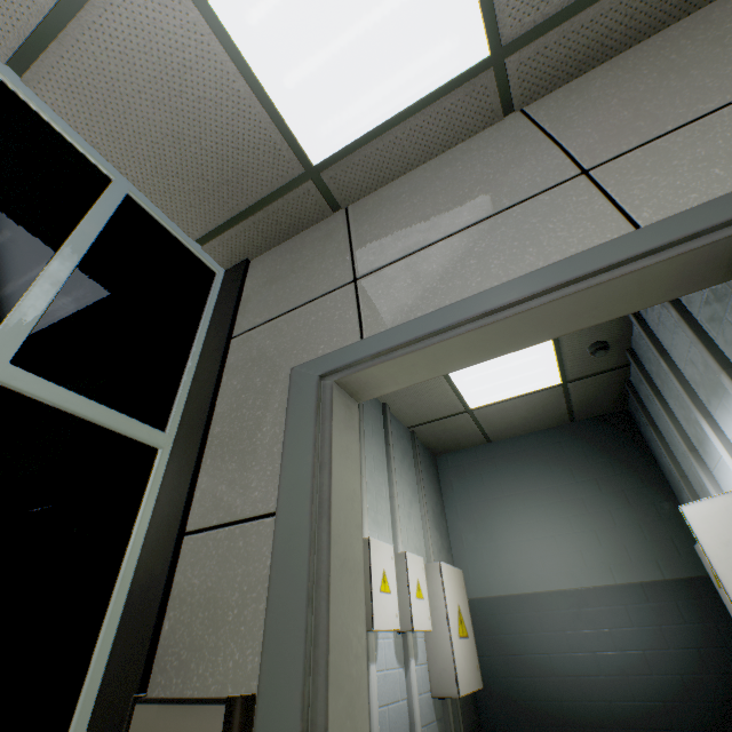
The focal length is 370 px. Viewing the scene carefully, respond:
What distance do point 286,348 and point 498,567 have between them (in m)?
3.77

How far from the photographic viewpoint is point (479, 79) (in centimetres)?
169

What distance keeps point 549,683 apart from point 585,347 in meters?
3.12

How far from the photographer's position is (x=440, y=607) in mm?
3072

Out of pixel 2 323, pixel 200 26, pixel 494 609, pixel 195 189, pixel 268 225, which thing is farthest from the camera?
pixel 494 609

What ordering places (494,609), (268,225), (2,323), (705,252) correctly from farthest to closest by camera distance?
(494,609) → (268,225) → (2,323) → (705,252)

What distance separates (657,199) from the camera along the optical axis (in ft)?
3.79

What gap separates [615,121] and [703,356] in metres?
1.38

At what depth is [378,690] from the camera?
2.25 m

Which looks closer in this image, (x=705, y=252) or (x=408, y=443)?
(x=705, y=252)

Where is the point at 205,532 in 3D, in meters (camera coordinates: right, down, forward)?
(-0.59, 0.62, 1.35)

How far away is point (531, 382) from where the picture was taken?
3717 mm

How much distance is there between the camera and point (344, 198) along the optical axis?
211 centimetres

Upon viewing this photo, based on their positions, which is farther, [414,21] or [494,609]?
[494,609]

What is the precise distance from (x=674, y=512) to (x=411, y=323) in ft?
13.0

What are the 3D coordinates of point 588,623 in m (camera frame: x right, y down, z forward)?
(2.11, 2.44, 3.47)

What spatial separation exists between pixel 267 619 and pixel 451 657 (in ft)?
8.52

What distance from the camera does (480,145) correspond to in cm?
180

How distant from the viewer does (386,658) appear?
244cm

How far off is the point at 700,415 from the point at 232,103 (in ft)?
10.5

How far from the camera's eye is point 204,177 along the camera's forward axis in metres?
1.99

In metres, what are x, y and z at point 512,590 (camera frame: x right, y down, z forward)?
(1.56, 2.38, 3.88)

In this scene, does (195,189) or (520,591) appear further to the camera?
(520,591)
